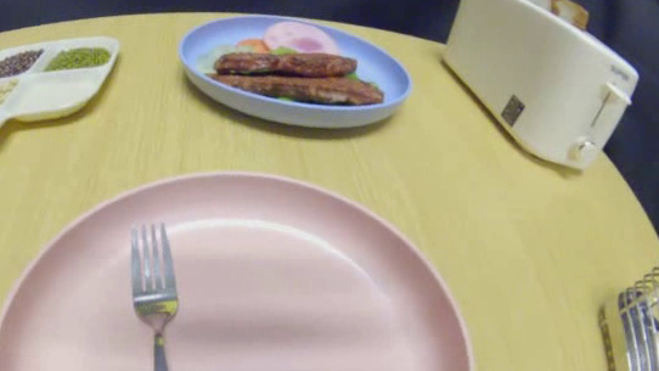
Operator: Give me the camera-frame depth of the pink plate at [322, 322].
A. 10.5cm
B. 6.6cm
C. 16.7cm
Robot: C. 16.7cm
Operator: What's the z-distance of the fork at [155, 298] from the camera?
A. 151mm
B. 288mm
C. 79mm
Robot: A. 151mm
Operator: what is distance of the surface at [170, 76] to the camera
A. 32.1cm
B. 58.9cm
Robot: A. 32.1cm
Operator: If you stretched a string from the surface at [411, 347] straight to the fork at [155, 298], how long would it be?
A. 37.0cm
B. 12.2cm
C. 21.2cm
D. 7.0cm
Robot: B. 12.2cm
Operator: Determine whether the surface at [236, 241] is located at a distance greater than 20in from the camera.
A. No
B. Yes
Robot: A. No
